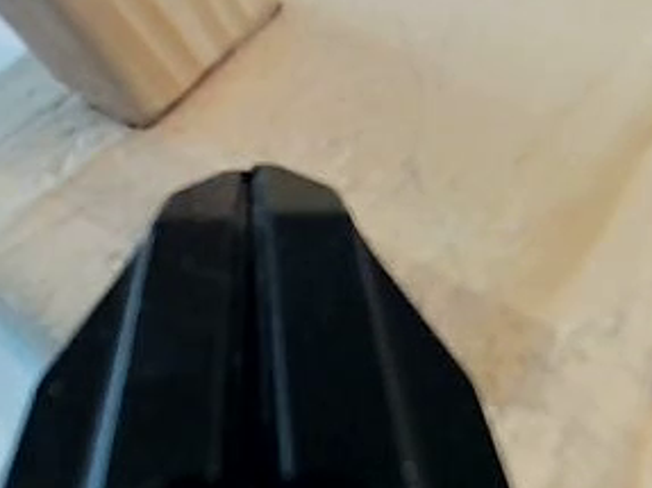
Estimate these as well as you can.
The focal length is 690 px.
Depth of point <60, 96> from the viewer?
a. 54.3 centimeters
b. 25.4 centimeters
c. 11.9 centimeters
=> c
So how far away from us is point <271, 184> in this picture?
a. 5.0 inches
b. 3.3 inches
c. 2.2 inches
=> b
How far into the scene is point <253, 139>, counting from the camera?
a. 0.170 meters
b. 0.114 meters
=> b
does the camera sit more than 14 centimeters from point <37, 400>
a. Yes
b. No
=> b
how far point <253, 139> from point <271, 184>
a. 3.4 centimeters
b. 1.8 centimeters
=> a
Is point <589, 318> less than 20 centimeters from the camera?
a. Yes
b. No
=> a
